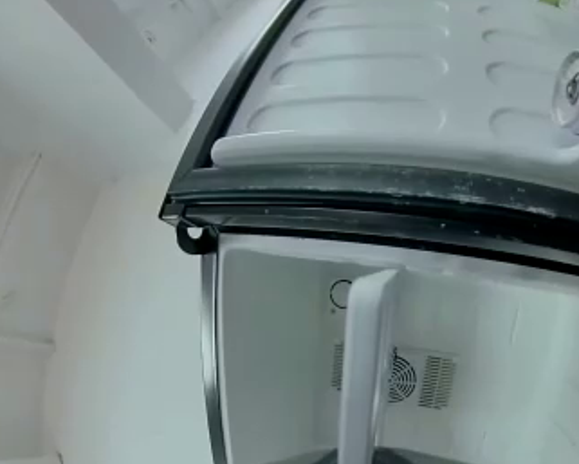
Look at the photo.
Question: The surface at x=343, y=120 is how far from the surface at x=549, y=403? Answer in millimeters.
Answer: 447 mm

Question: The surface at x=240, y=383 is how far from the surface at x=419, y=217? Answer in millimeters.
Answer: 232 mm

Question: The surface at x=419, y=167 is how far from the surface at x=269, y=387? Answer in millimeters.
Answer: 282 mm

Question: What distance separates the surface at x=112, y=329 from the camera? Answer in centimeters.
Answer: 115.3 cm

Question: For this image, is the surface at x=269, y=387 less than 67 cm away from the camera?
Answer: Yes

